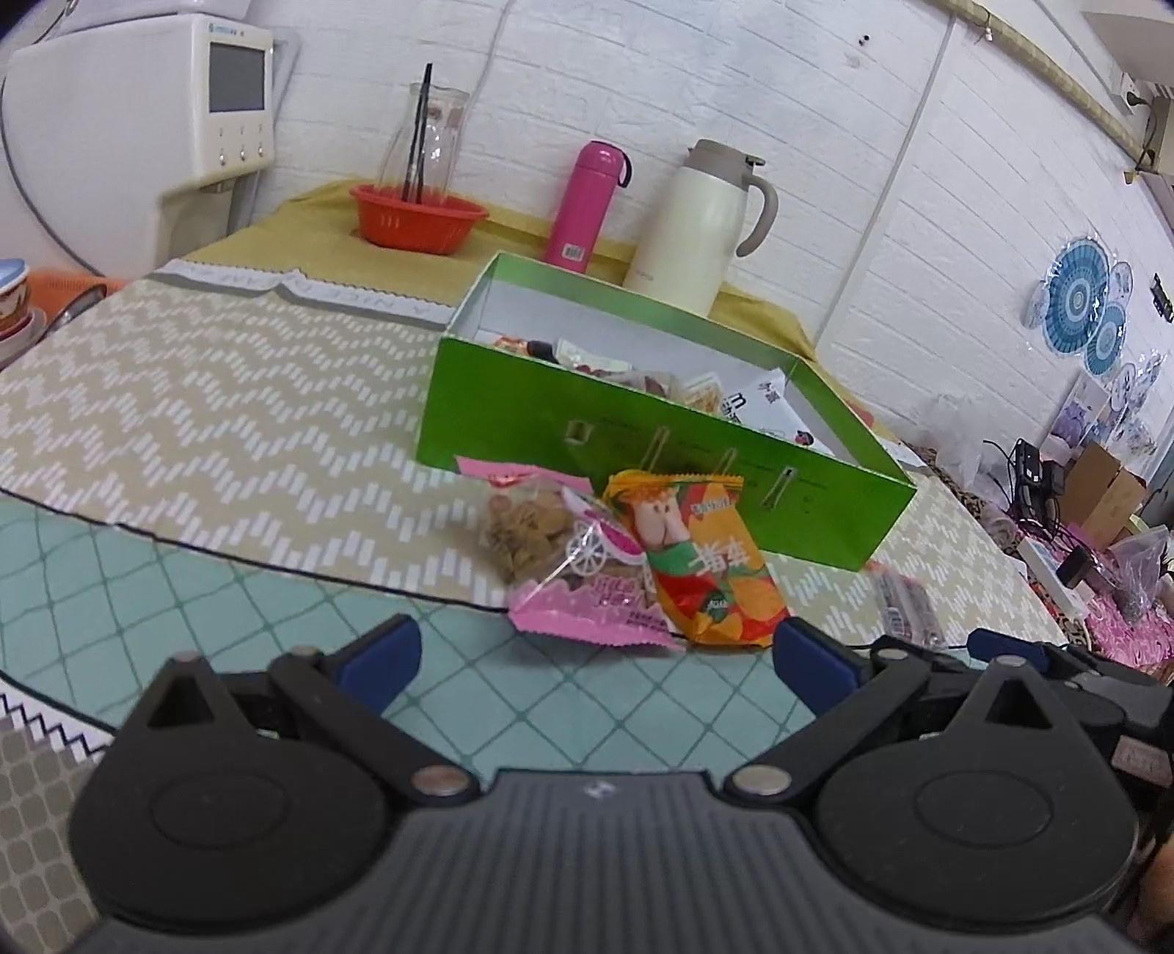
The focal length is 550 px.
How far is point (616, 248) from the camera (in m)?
0.76
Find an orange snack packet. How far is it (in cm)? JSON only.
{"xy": [715, 588], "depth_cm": 23.5}
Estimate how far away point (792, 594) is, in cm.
28.5
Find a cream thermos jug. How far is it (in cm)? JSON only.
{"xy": [687, 246], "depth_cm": 68.0}
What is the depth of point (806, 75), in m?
0.63
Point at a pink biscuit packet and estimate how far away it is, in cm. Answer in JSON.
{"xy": [577, 574], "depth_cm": 18.3}
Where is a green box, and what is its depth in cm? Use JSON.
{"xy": [495, 405], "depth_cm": 24.7}
